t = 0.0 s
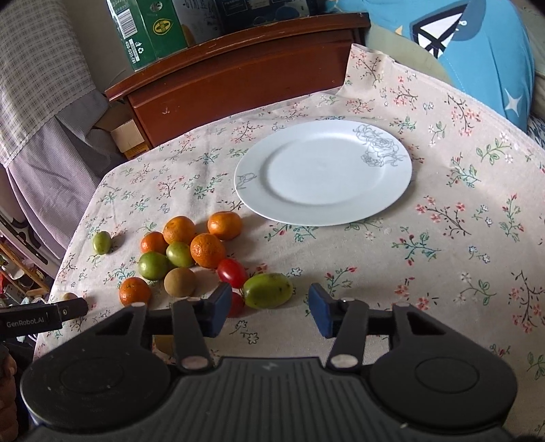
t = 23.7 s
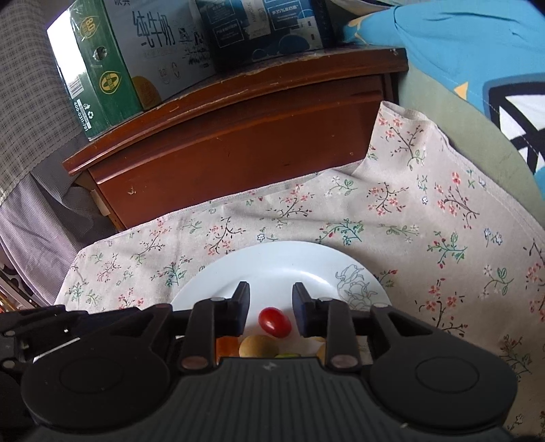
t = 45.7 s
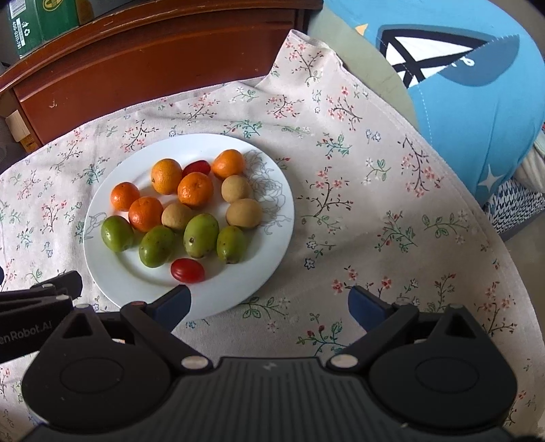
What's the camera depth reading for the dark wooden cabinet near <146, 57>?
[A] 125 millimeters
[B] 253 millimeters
[B]
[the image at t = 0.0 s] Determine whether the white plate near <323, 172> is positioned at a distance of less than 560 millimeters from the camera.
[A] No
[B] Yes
[B]
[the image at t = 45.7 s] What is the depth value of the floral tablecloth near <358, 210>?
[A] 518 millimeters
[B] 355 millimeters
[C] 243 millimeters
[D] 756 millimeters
[C]
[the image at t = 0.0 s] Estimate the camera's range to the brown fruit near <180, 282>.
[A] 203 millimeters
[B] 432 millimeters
[A]
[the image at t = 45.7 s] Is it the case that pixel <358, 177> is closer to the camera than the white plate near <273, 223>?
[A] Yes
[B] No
[B]
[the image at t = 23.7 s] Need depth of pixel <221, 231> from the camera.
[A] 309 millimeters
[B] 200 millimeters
[A]
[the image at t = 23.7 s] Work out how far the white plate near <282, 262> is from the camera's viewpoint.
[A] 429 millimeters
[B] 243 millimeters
[B]
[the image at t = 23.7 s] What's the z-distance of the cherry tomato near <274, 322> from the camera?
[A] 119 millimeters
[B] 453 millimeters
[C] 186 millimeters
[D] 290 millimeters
[C]
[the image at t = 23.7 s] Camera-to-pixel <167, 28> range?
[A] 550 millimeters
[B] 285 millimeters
[B]
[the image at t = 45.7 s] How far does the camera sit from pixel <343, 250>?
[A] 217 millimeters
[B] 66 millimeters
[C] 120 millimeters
[A]
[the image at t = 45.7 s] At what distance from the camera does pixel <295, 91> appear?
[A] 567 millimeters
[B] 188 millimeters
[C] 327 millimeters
[C]
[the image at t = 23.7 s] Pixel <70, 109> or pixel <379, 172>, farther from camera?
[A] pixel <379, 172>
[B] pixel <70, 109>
[B]
